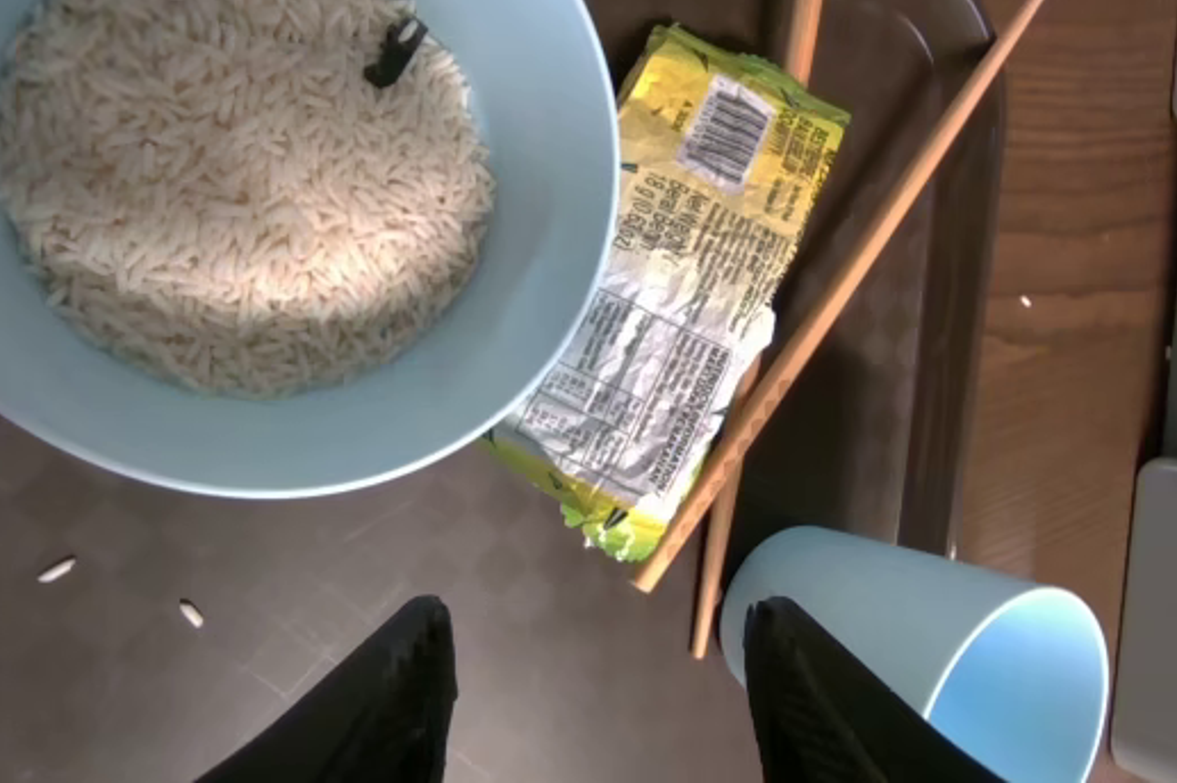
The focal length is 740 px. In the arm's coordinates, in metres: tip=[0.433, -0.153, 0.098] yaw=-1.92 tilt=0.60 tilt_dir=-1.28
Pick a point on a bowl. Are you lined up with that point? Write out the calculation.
Bowl: at (328, 440)
Where the gripper would land if lowered vertically: (401, 466)
Error right in the picture ≈ -0.021 m
Error up in the picture ≈ 0.015 m
Picture right, in the arm's axes = (cos(yaw), sin(yaw)) = (cos(-1.92), sin(-1.92)) = (-0.342, -0.940)
Picture up, in the arm's axes = (-sin(yaw), cos(yaw)) = (0.940, -0.342)
Move = error right · picture right + error up · picture up = -0.021 · (-0.342, -0.940) + 0.015 · (0.940, -0.342) = (0.021, 0.015) m
New position = tip + move = (0.433, -0.153) + (0.021, 0.015) = (0.454, -0.138) m
Length of the move = √(0.021² + 0.015²) = 0.026 m
Lined up (within 0.02 m)? 0.026 ≥ 0.02, so no
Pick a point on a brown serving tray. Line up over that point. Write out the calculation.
Brown serving tray: at (854, 460)
Where the gripper would land if lowered vertically: (401, 466)
Error right in the picture ≈ 0.156 m
Error up in the picture ≈ -0.014 m
Picture right, in the arm's axes = (cos(yaw), sin(yaw)) = (cos(-1.92), sin(-1.92)) = (-0.342, -0.940)
Picture up, in the arm's axes = (-sin(yaw), cos(yaw)) = (0.940, -0.342)
Move = error right · picture right + error up · picture up = 0.156 · (-0.342, -0.940) + (-0.014) · (0.940, -0.342) = (-0.067, -0.142) m
New position = tip + move = (0.433, -0.153) + (-0.067, -0.142) = (0.366, -0.295) m
Length of the move = √((-0.067)² + (-0.142)²) = 0.157 m
Lined up to begin with (within 0.02 m)? 0.157 ≥ 0.02, so no
